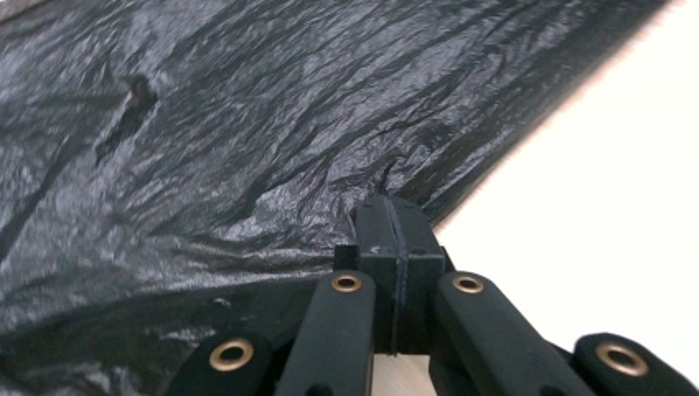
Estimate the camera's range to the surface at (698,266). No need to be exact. Approximately 5 in.
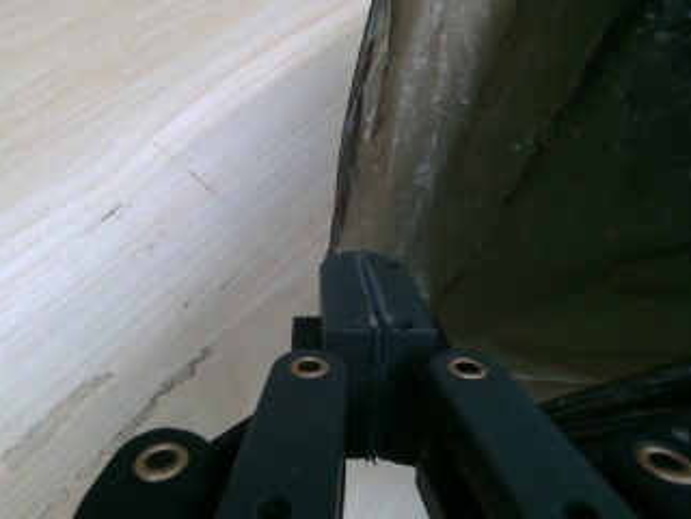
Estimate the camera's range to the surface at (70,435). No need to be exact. Approximately 7 in.
